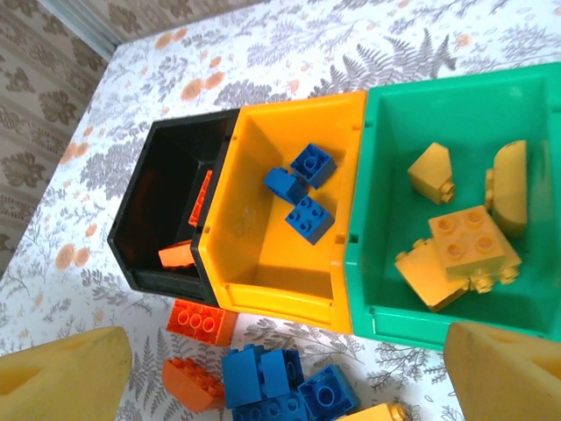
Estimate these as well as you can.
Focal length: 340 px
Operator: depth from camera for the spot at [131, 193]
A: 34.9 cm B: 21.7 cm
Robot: A
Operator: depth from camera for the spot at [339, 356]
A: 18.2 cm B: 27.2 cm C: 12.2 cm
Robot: B
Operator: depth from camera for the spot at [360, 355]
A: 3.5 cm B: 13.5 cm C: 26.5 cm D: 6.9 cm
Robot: C
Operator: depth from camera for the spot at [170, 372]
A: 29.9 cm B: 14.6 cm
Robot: A
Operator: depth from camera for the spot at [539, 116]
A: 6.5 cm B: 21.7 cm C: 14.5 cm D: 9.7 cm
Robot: B
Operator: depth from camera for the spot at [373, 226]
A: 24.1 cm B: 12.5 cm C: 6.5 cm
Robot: A
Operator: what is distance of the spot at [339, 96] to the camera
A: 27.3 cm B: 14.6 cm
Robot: A
